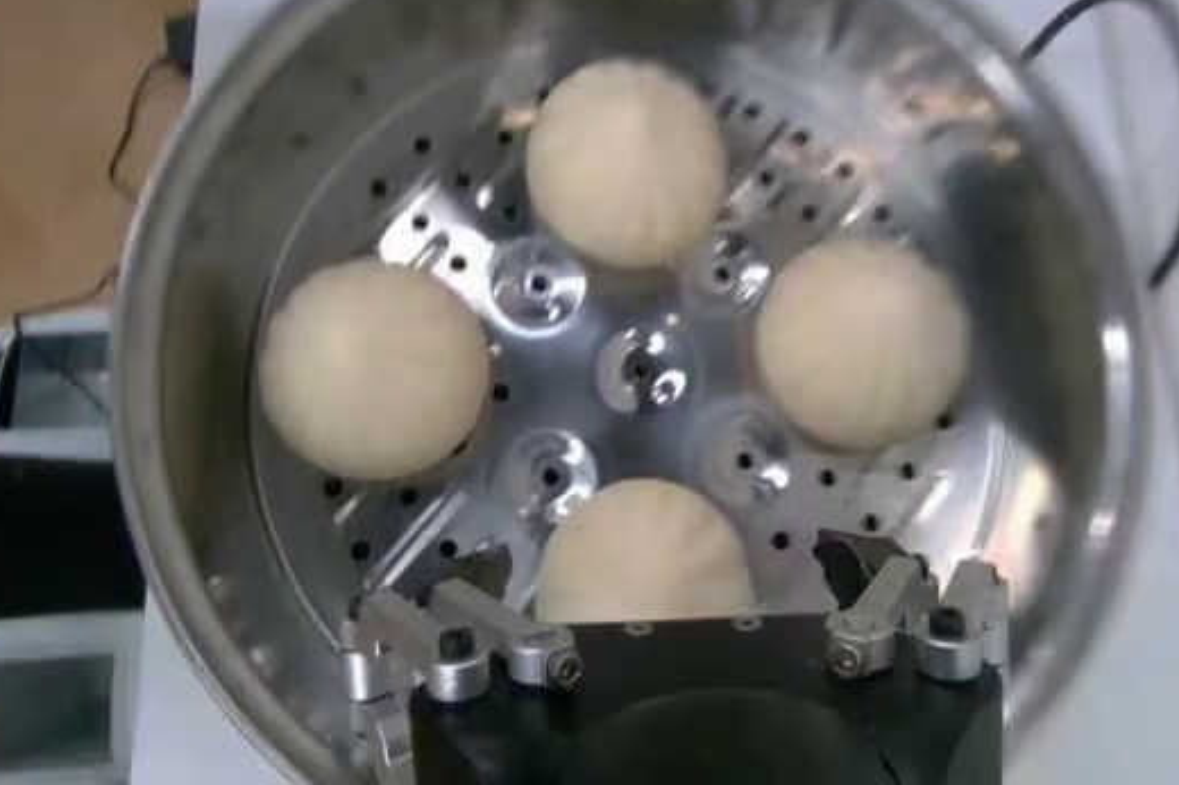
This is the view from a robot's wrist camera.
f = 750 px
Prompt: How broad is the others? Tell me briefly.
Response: That'd be about 7.2 centimetres.

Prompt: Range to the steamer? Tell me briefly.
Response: 22.9 centimetres, roughly.

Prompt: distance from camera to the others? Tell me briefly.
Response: Approximately 25.5 centimetres.

